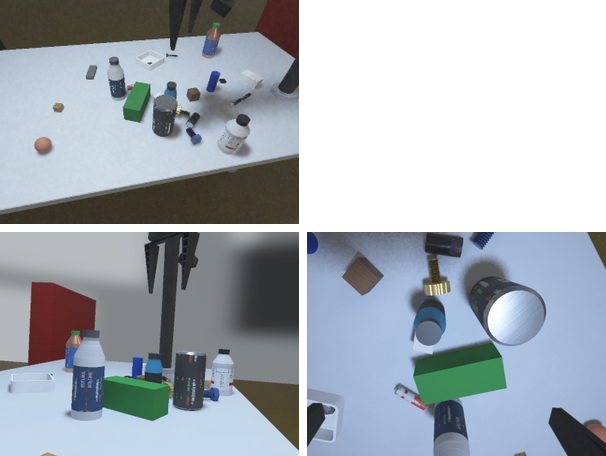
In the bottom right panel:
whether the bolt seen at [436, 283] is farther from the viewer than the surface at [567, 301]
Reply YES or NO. NO
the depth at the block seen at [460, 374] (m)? 0.321 m
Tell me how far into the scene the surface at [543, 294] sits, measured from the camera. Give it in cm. 34.3 cm
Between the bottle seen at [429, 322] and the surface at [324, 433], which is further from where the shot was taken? the surface at [324, 433]
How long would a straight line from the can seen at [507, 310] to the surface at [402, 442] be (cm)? 37.1 cm
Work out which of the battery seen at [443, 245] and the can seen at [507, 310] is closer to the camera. the can
